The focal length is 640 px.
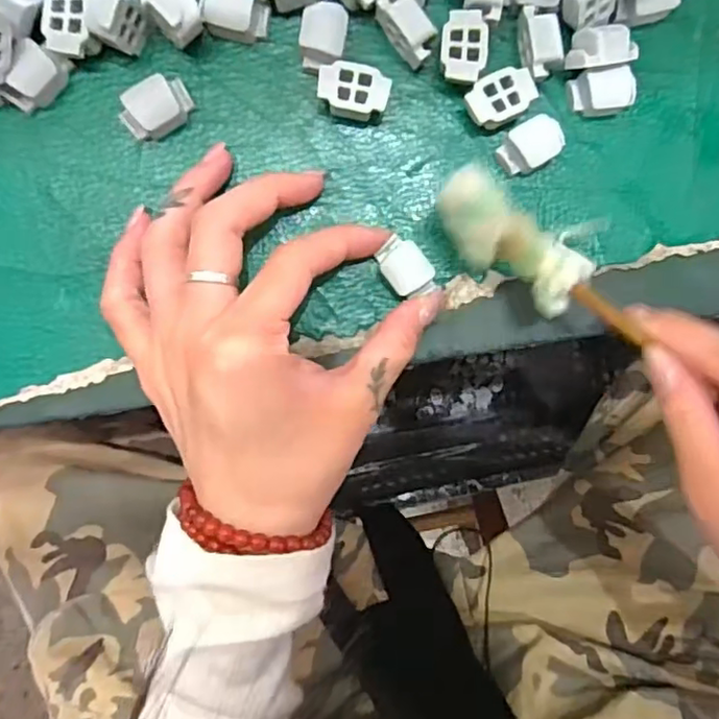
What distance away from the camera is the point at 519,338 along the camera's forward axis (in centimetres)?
26.7

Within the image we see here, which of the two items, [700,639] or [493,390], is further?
[493,390]

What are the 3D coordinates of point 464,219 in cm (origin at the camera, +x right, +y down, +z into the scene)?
(3.8, -5.0, 22.1)

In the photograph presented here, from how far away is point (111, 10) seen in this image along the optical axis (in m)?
0.227

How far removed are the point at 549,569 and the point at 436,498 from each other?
0.282m

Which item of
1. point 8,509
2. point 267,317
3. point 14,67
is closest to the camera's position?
point 267,317

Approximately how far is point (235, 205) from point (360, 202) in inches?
2.17

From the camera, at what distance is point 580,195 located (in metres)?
0.259

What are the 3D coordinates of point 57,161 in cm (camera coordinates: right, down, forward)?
(-11.6, -7.8, 25.4)

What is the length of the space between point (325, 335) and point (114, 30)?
5.29 inches

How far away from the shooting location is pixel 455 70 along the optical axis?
0.241m

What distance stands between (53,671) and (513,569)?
0.322 metres

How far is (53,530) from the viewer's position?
0.504 meters

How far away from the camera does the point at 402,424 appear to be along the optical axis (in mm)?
1052

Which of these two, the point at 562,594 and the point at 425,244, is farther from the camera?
the point at 562,594

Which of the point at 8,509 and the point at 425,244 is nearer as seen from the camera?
the point at 425,244

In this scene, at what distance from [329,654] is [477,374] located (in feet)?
2.121

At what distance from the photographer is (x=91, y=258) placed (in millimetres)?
258

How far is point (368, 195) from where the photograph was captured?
0.258m

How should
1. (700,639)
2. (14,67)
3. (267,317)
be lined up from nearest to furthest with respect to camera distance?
(267,317) < (14,67) < (700,639)

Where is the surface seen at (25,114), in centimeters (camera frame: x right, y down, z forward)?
(-12.8, -9.5, 25.3)

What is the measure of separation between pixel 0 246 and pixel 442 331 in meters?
0.177

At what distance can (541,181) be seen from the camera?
10.13 inches
